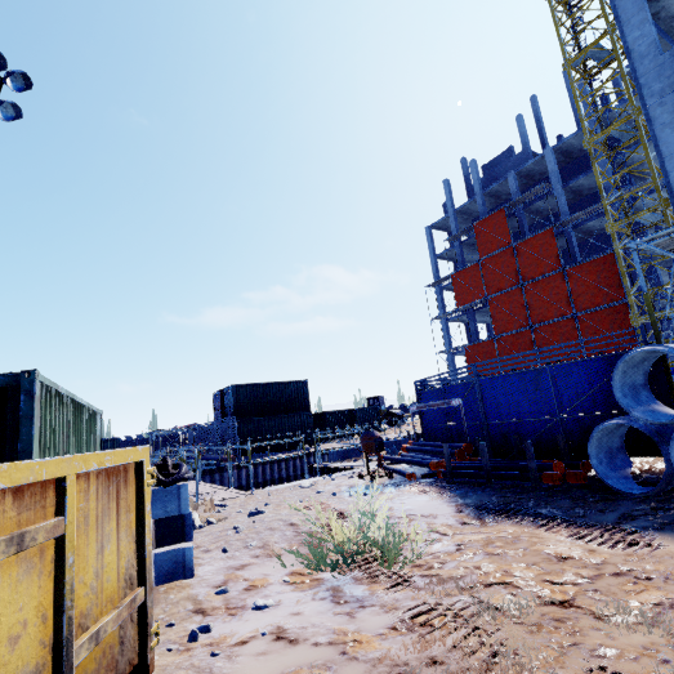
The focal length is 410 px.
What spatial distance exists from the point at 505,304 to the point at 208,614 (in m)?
39.1

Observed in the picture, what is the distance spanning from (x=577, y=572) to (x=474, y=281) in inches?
1594

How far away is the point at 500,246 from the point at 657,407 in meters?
35.6

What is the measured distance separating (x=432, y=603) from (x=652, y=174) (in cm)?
2356

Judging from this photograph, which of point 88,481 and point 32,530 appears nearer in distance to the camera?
point 32,530

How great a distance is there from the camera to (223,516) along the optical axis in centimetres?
877

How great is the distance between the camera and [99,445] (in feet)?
30.9

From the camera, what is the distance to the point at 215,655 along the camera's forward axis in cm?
337

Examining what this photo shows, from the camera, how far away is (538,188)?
36692 mm

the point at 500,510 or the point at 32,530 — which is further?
the point at 500,510

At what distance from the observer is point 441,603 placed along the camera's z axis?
384 centimetres

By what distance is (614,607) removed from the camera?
10.9 feet

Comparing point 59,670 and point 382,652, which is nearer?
point 59,670

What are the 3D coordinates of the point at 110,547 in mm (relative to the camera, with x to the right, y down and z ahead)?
(-1504, 1396, 2786)

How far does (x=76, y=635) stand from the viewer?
92.7 inches

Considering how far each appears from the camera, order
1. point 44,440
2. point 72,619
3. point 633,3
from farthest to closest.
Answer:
point 633,3
point 44,440
point 72,619

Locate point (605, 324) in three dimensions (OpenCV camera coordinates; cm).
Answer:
(2074, -102, 3137)

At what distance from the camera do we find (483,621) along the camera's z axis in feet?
11.1

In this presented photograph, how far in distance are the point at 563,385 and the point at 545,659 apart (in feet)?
23.0

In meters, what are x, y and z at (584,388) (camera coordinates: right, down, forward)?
(5.14, 1.06, 8.44)

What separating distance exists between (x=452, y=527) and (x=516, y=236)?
4448 cm

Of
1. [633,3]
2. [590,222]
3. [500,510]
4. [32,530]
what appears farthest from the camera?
[590,222]

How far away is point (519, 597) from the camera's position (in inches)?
148
